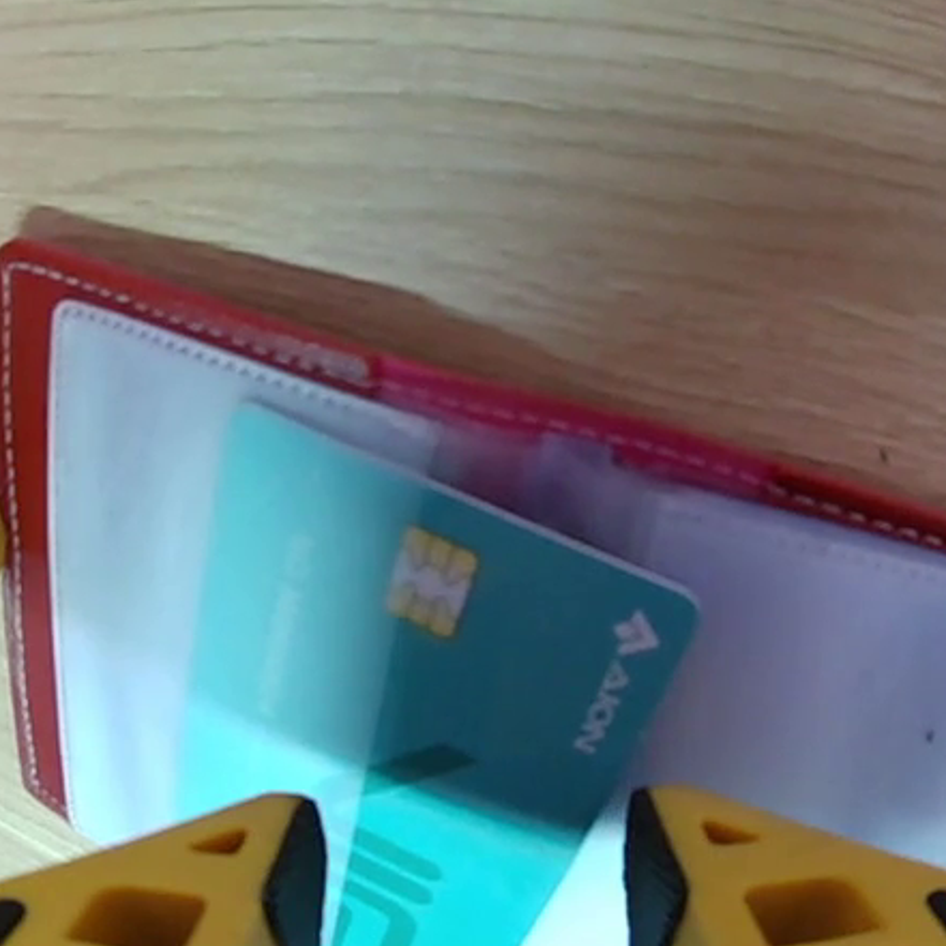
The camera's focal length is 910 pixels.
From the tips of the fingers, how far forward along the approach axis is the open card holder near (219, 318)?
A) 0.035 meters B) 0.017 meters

A)

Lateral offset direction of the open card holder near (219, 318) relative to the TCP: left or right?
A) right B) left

B)

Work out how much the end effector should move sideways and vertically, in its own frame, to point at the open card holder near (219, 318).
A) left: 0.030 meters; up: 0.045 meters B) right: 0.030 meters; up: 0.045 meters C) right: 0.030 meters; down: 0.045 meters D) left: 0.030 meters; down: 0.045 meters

A)

